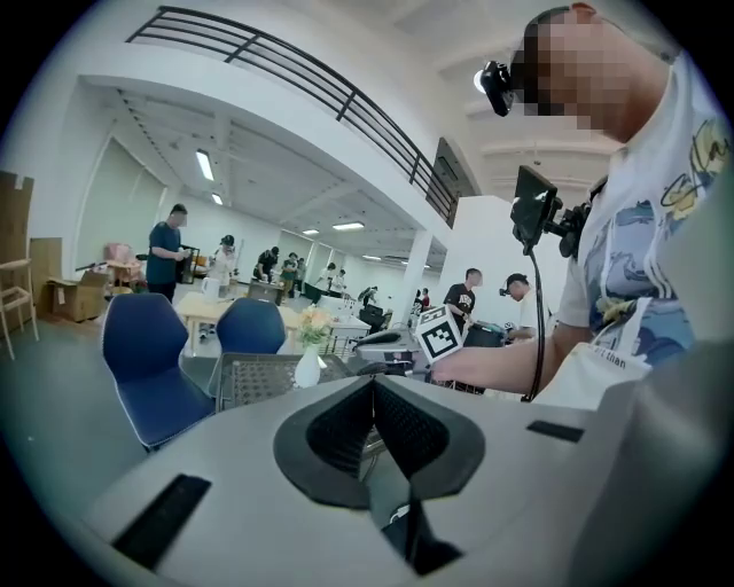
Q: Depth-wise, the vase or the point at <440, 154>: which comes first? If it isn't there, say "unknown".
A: The vase, by the look of it.
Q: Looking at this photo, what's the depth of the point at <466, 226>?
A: 3.30m or so.
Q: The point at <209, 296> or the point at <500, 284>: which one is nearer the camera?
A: Going with the point at <209, 296>.
